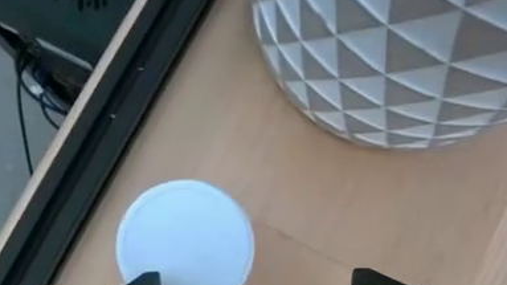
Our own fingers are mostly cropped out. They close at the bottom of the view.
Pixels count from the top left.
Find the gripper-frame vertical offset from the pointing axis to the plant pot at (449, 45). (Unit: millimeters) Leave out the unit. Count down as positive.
-57
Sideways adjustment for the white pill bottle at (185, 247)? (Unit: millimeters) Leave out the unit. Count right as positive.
-18
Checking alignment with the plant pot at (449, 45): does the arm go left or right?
right
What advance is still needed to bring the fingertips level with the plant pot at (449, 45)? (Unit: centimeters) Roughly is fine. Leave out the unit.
1
